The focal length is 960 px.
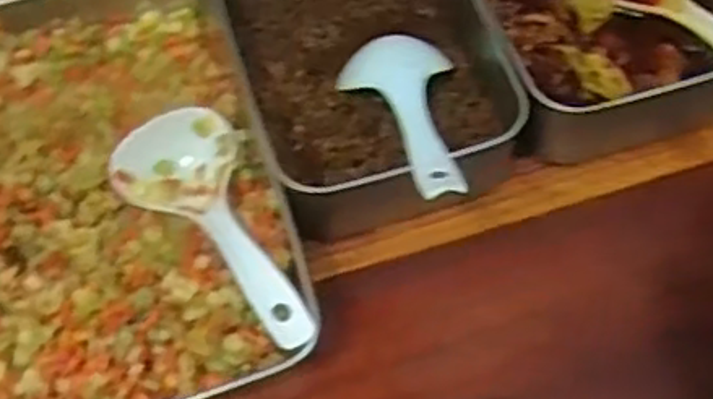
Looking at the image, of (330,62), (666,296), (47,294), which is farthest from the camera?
(330,62)

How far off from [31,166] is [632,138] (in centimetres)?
35.2

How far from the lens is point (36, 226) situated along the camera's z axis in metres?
0.532

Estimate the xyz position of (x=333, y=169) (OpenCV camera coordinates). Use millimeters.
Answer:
(-13, -17, 554)

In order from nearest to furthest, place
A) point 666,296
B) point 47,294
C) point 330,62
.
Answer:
point 47,294, point 666,296, point 330,62

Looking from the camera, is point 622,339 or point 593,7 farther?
point 593,7

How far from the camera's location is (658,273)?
0.541 m

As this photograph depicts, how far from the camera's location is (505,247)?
56.2cm

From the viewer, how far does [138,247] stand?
0.540 meters

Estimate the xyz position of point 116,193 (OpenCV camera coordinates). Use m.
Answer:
(-0.137, -0.003, 0.555)

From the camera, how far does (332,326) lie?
0.533 metres

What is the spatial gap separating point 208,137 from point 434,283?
0.157 meters

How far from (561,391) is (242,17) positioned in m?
0.295

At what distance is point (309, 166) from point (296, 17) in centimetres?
10.6

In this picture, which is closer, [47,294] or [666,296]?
[47,294]

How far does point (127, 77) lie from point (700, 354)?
1.247ft

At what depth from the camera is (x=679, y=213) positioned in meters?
0.561

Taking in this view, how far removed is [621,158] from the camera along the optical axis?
0.558 meters

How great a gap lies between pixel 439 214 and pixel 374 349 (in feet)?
0.296

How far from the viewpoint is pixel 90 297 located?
47.0cm

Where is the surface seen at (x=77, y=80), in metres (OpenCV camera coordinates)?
(-0.176, -0.075, 0.613)

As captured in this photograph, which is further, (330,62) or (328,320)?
(330,62)

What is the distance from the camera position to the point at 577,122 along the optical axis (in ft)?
1.870
